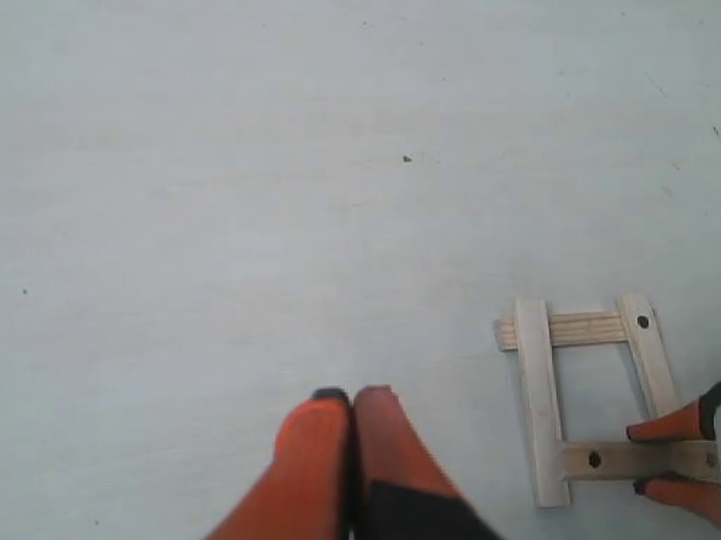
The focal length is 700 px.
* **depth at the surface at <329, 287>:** 38.4 cm
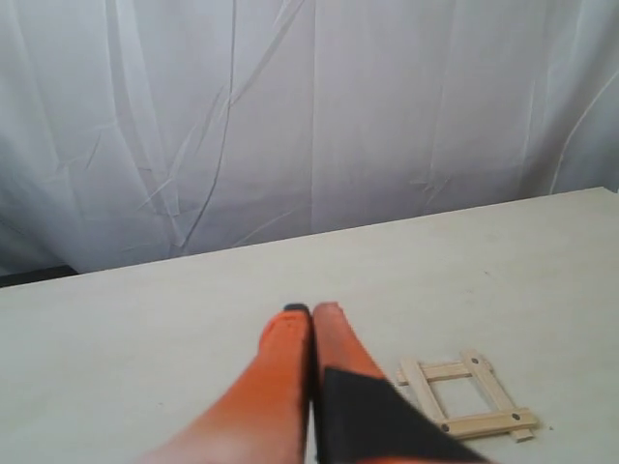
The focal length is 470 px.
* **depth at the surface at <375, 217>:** 98.9 cm
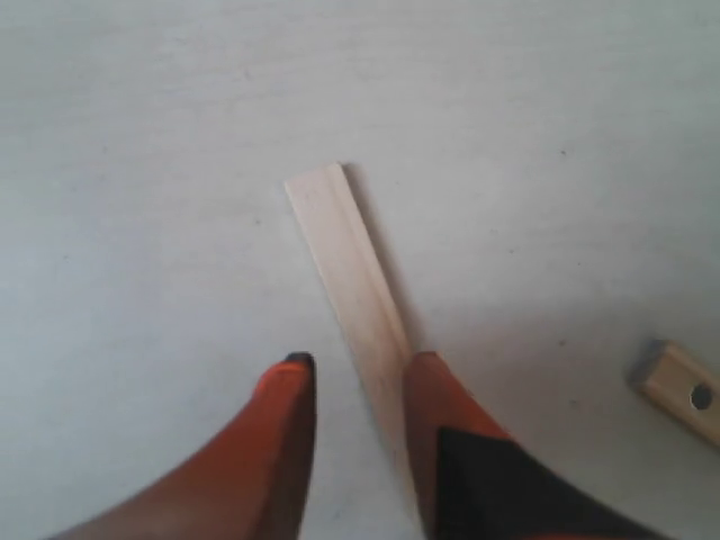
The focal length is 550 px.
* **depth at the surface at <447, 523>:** 8.1 cm
